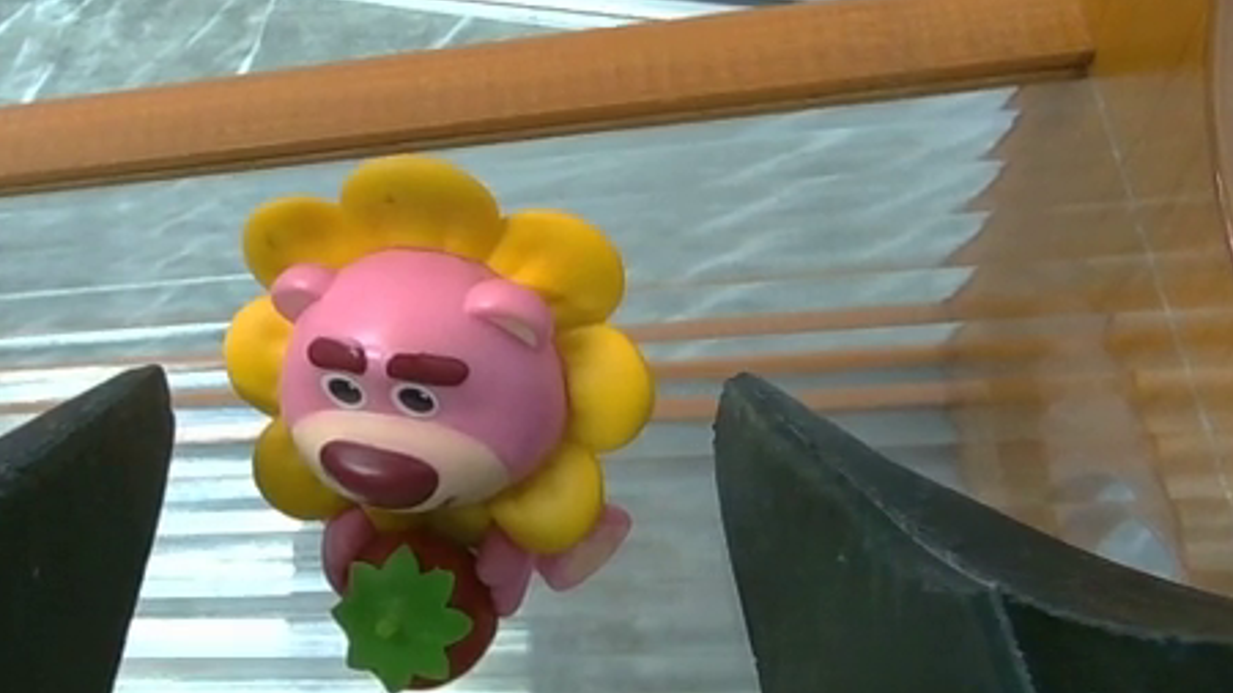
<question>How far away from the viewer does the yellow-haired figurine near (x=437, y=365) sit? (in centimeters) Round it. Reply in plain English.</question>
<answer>In camera coordinates, the yellow-haired figurine near (x=437, y=365) has a depth of 12 centimeters.</answer>
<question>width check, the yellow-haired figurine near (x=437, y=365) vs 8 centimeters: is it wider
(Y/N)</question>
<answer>N</answer>
